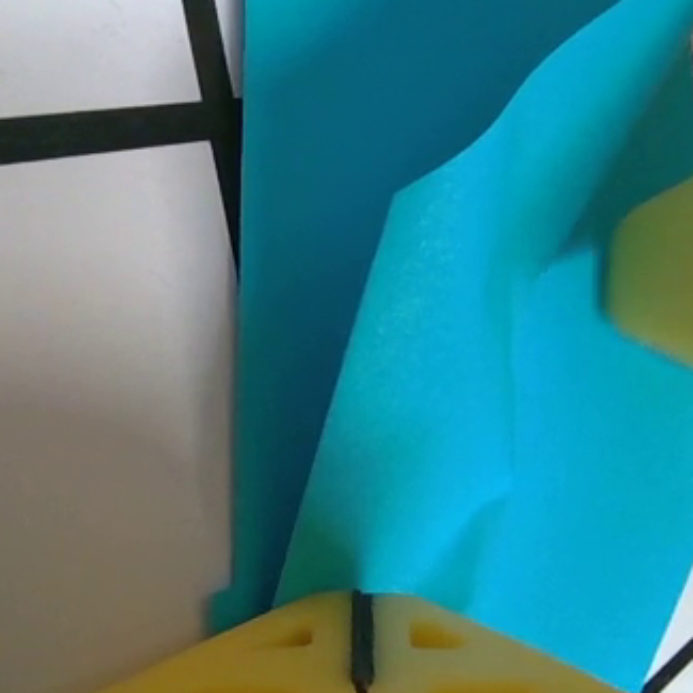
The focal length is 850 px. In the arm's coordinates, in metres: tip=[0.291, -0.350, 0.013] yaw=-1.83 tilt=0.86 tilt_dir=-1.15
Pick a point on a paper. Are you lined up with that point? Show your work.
Paper: at (525, 346)
Going straight down, the gripper lands at: (334, 625)
Error right in the image ~ 0.029 m
Error up in the image ~ 0.032 m
Image right, in the arm's axes = (cos(yaw), sin(yaw)) = (cos(-1.83), sin(-1.83)) = (-0.256, -0.967)
Image up, in the arm's axes = (-sin(yaw), cos(yaw)) = (0.967, -0.256)
Move = error right * image right + error up * image up = 0.029 * (-0.256, -0.967) + 0.032 * (0.967, -0.256) = (0.024, -0.036) m
Target = tip + move = (0.291, -0.350) + (0.024, -0.036) = (0.315, -0.386) m
Distance to move = sqrt(0.024**2 + (-0.036)**2) = 0.043 m
Lined up (within 0.02 m)? 0.043 >= 0.02, so no
